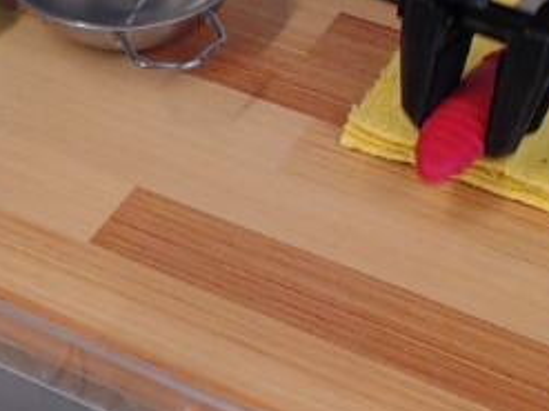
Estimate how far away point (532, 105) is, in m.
0.434
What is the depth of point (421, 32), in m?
0.444
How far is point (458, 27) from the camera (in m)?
0.459
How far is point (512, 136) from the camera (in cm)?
44.4
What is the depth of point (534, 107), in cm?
43.4
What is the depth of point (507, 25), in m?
0.437
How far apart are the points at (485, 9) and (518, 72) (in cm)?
2.4
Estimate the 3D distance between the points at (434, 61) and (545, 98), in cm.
4.0
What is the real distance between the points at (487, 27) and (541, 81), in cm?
2.7
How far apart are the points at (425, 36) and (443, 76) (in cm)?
2.5
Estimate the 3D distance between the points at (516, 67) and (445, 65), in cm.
3.6
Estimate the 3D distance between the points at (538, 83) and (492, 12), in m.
0.029
